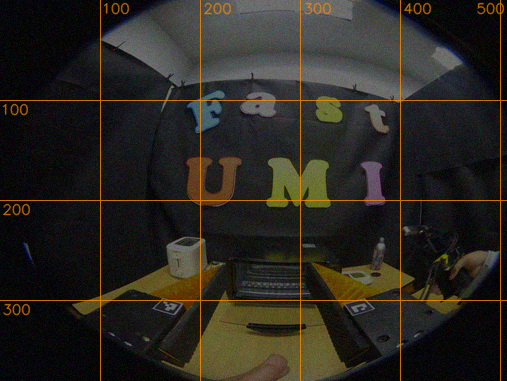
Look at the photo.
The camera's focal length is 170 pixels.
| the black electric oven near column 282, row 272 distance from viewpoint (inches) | 23.7 |
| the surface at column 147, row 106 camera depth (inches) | 31.6 |
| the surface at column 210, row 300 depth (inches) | 3.7 |
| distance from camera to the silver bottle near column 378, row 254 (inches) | 23.0 |
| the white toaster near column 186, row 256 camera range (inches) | 21.9 |
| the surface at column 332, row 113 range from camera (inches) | 36.5 |
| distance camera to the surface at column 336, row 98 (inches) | 36.7 |
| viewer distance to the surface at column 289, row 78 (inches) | 38.6 |
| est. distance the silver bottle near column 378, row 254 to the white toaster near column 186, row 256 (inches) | 33.3 |
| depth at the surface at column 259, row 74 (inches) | 39.5 |
